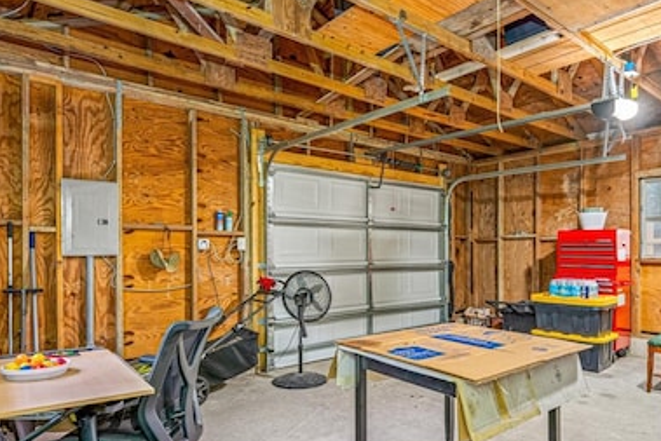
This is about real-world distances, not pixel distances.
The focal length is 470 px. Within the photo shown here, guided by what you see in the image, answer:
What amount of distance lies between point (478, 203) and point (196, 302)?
477 cm

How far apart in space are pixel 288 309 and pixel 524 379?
3202 mm

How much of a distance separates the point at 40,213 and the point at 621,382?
554cm

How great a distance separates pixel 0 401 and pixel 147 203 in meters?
3.18

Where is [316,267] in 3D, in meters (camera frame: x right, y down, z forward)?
(-0.14, 0.59, 5.76)

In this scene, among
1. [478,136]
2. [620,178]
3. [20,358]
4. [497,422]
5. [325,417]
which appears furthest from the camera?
[478,136]

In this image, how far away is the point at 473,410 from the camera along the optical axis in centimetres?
175

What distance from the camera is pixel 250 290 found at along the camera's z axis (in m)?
5.31

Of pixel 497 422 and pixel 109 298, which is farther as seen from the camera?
pixel 109 298

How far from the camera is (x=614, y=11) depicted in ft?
7.93

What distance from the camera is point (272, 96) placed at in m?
5.01

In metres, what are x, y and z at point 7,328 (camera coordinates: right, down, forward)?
(-2.60, 0.91, 4.16)

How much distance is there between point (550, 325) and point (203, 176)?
4.14m

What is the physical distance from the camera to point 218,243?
527 cm

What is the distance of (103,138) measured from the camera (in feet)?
15.4

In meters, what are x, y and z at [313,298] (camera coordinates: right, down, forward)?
(-0.15, 0.83, 4.90)

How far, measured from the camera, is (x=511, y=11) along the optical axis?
295cm

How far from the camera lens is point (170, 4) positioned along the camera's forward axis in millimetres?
3553

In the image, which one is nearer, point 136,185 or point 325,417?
point 325,417

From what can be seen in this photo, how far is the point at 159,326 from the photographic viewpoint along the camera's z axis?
4.84 m

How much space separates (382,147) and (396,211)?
91cm

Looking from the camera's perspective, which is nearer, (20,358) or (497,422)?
(497,422)

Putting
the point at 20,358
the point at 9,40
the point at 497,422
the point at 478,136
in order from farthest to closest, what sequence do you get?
the point at 478,136, the point at 9,40, the point at 20,358, the point at 497,422
